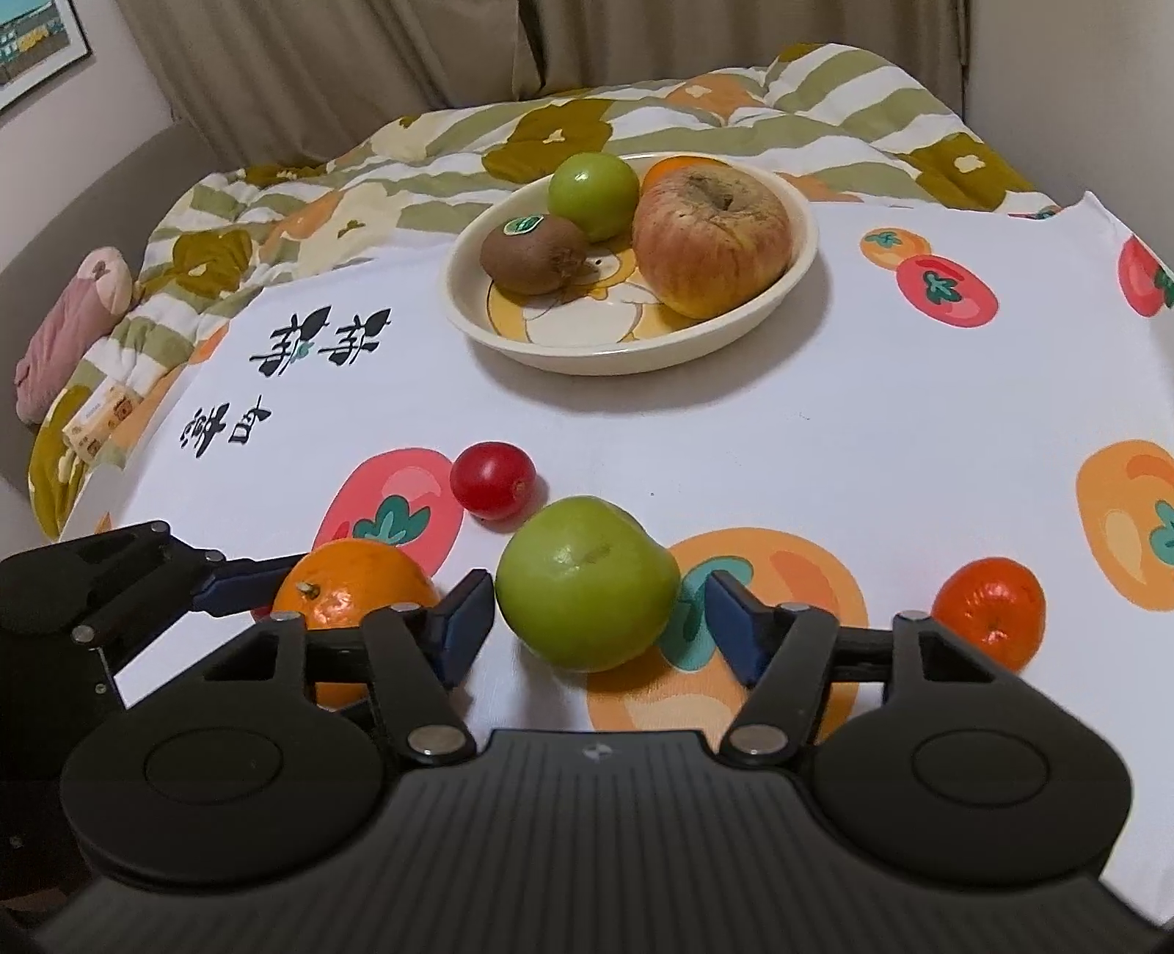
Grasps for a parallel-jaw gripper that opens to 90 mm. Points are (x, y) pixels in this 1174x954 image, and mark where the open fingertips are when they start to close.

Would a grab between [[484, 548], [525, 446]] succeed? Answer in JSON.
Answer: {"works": true}

